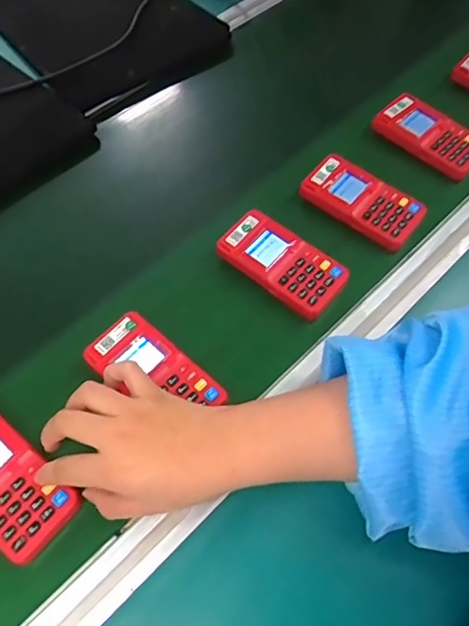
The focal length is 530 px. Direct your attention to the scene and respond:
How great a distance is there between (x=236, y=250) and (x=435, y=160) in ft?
0.843

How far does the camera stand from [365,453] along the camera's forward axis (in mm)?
360

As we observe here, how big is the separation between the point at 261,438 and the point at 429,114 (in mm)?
449

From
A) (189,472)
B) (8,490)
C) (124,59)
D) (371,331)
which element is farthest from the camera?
(124,59)

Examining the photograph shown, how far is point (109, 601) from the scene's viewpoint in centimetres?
38.7

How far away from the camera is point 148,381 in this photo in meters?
0.406

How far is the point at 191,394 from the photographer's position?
1.459 feet

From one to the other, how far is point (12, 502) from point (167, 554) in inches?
4.85

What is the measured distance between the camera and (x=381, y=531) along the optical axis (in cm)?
38.1

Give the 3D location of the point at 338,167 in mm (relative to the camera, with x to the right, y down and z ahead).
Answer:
(112, -156, 566)

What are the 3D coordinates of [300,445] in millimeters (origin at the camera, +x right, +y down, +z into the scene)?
(45, 91, 368)

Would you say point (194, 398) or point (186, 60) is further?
point (186, 60)

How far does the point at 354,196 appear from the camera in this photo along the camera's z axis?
0.561 m

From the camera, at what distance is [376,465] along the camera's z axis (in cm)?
35.8

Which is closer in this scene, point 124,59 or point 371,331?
point 371,331

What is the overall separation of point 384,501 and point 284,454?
7.4 centimetres

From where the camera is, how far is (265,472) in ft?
1.218

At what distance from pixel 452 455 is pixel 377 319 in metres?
0.178

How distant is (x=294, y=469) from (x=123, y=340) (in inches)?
7.44

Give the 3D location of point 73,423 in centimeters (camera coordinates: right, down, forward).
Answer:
(-11.3, 7.8, 37.8)

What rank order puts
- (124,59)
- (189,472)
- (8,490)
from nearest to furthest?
(189,472) → (8,490) → (124,59)

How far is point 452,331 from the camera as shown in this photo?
0.380 meters
